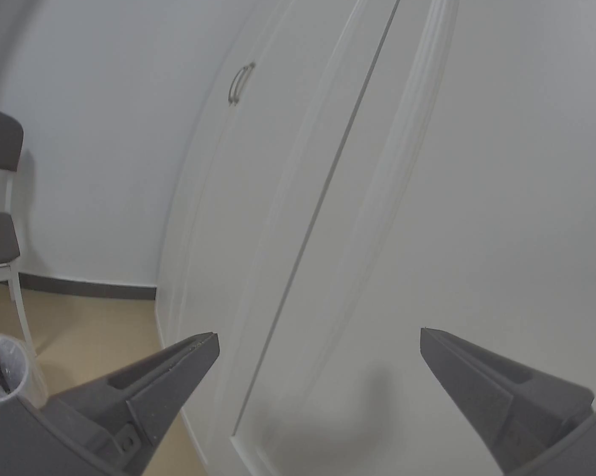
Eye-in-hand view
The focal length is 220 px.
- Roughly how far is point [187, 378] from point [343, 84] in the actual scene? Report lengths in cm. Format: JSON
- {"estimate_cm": 27.0}
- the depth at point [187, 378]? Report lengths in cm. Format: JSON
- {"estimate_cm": 7.2}
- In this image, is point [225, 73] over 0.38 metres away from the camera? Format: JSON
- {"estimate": true}
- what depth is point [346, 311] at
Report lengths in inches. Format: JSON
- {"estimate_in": 6.7}
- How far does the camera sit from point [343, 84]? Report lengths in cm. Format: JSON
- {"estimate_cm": 20.1}
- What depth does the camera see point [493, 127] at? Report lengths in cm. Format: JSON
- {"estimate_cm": 9.6}
